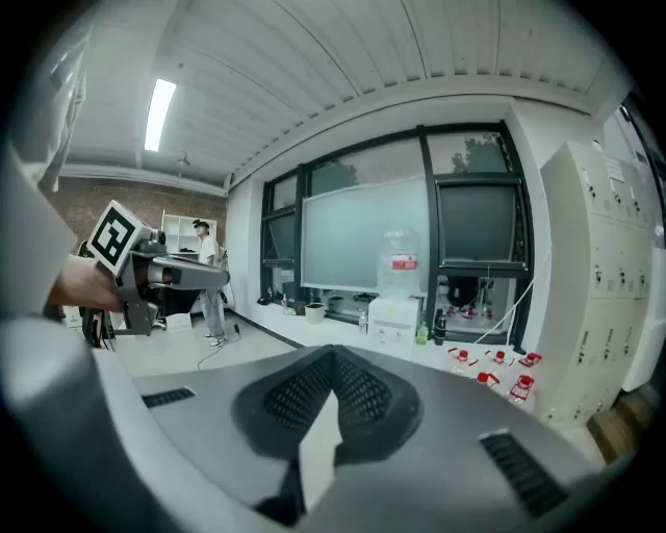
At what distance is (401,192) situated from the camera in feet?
4.823

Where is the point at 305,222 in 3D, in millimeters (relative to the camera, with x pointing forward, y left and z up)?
(2148, 423, 642)

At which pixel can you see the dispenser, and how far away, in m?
[396, 310], 0.875 m

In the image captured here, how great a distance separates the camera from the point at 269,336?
207.1 cm

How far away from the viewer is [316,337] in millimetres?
1644

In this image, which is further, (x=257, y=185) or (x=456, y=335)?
(x=257, y=185)

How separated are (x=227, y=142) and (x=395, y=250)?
270.6cm

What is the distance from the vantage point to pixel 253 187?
238.2 centimetres

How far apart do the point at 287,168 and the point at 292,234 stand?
43.28 inches

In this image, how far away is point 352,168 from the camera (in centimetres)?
175.6

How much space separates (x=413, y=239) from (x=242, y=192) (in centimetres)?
302.9

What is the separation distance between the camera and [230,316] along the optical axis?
265.6cm

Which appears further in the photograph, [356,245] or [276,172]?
[276,172]

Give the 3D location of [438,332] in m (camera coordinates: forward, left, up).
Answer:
(1.164, -0.898, -0.566)

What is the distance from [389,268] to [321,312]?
3.719ft

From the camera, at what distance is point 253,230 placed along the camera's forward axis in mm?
2460

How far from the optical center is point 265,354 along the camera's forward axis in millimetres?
1626

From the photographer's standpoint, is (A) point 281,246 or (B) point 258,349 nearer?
(B) point 258,349
